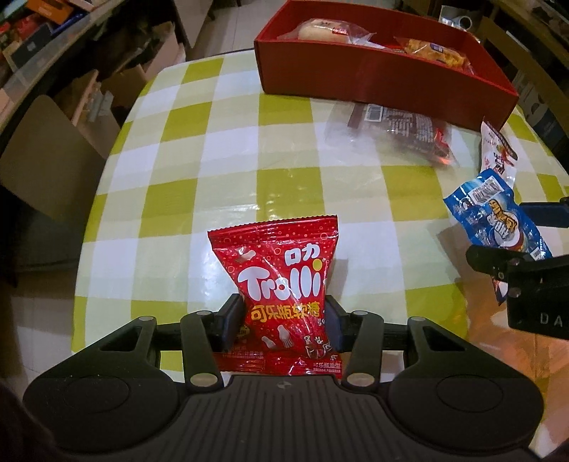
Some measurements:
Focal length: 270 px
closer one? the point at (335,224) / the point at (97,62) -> the point at (335,224)
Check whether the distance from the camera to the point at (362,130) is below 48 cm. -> yep
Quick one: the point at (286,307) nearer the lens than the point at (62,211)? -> yep
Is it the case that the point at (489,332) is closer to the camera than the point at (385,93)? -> yep
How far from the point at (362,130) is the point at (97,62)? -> approx. 58.8 cm
